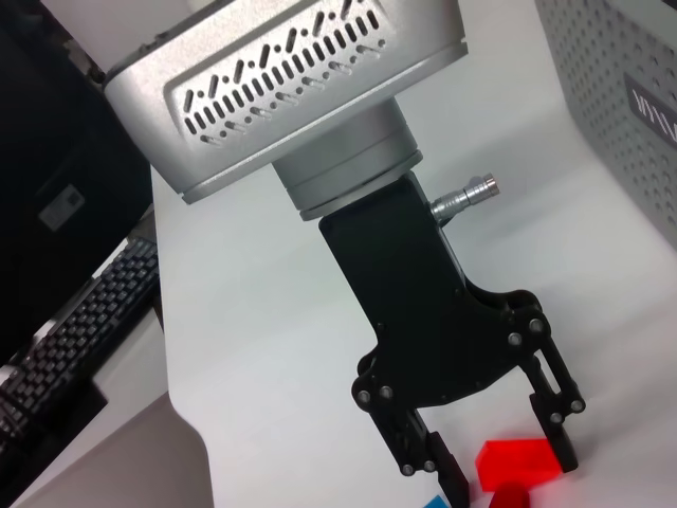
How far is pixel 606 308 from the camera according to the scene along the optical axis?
1.069ft

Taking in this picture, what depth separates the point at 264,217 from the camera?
501mm

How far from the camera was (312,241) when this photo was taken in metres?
0.46

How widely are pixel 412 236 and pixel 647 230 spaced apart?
0.18 meters

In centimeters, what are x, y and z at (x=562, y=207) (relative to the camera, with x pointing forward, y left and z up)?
(37.5, -12.6, 2.9)

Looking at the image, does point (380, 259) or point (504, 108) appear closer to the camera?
point (380, 259)

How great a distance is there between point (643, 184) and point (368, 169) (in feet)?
0.56

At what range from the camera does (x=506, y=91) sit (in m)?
0.46

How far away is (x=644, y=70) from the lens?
24.1 centimetres

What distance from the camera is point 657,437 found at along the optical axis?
0.28 meters

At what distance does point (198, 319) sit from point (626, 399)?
292 mm

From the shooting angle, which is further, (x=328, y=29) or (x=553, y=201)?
(x=553, y=201)

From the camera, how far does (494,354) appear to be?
0.23 m

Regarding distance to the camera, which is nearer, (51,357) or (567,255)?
(567,255)

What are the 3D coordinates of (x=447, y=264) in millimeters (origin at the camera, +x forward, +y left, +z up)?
(222, -36, -2)

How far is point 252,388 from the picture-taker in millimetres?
404

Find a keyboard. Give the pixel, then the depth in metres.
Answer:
[67,337], 0.848 metres

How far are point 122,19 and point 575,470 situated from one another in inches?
24.44
